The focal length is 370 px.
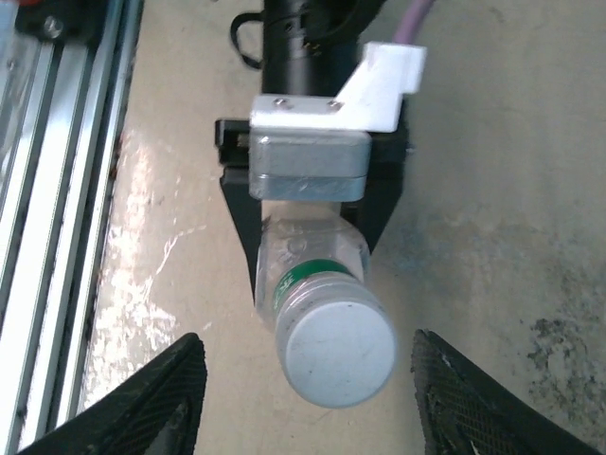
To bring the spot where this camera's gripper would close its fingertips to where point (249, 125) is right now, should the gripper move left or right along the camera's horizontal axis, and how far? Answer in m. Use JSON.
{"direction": "left", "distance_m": 0.028}

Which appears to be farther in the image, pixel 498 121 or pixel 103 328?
pixel 498 121

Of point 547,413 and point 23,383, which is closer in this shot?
point 23,383

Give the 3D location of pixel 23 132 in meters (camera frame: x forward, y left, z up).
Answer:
(0.321, 0.245, 0.081)

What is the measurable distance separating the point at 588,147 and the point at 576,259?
0.120m

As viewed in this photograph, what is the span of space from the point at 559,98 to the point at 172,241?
0.413 m

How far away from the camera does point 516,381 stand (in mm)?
317

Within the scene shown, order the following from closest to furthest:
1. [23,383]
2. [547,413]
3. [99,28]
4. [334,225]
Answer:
[334,225] → [23,383] → [547,413] → [99,28]

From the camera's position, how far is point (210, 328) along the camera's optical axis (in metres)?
0.301

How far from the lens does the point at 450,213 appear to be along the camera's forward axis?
345 millimetres

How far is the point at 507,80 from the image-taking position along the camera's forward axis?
383 mm

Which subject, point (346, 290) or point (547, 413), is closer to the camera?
point (346, 290)

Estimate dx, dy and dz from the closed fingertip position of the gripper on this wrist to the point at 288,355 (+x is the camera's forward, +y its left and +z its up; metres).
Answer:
(0.021, 0.006, -0.009)

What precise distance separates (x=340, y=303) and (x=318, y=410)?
0.713 feet

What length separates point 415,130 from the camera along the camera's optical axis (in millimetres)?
360

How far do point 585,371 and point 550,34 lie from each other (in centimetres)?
34.7

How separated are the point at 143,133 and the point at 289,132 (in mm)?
254

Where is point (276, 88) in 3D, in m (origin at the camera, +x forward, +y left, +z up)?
(0.200, 0.015, 0.074)

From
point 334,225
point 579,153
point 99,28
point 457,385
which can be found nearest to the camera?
point 457,385

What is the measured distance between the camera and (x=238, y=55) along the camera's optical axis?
14.07 inches

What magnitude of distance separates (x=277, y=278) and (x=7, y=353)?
0.855 ft

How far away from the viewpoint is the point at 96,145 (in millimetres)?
330

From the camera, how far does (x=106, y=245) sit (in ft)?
1.009

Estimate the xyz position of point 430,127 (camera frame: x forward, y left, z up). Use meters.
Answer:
(0.362, -0.125, 0.096)

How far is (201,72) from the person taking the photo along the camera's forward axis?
1.147ft

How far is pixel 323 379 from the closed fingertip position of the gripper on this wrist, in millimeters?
29

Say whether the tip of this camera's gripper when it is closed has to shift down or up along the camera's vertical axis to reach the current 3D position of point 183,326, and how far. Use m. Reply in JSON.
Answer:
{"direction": "down", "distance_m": 0.049}
